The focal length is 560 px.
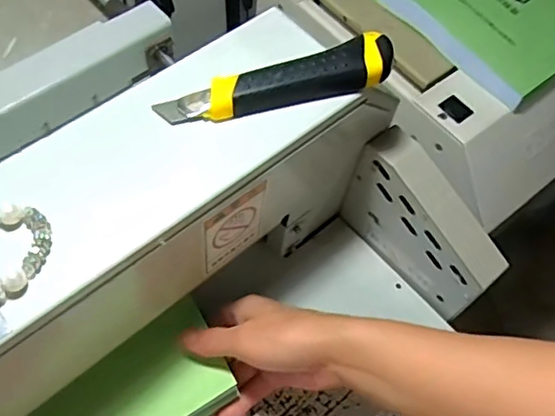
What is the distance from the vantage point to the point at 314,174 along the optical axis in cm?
52.6

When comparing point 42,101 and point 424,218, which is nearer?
point 424,218

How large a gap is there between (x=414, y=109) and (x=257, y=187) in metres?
0.327

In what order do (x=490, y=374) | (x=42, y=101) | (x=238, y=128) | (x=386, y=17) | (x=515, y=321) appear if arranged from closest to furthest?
(x=490, y=374), (x=238, y=128), (x=42, y=101), (x=386, y=17), (x=515, y=321)

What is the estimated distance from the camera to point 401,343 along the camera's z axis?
1.186 ft

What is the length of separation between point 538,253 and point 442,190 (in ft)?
4.388

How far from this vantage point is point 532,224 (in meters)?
1.649

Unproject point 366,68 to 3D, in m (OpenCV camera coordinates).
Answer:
(0.059, -0.093, 0.376)

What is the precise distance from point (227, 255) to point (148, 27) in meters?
0.301

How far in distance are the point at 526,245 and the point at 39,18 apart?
1446 mm

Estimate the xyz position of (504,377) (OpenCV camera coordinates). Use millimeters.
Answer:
(132, 99, 332)

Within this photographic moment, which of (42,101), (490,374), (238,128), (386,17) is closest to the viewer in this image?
(490,374)

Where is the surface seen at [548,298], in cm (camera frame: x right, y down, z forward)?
(76.5, 25.6, 162.6)

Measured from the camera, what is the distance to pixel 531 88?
627 millimetres

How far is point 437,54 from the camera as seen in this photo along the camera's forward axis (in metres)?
0.669

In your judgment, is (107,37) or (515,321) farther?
(515,321)

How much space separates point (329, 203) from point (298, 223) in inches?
1.94

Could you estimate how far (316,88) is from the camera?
373mm

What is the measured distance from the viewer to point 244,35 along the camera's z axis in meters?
0.409

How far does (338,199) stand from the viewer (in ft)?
1.731

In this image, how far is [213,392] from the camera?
42.6 centimetres

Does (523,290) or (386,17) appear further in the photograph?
(523,290)

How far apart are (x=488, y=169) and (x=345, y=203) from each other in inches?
7.61
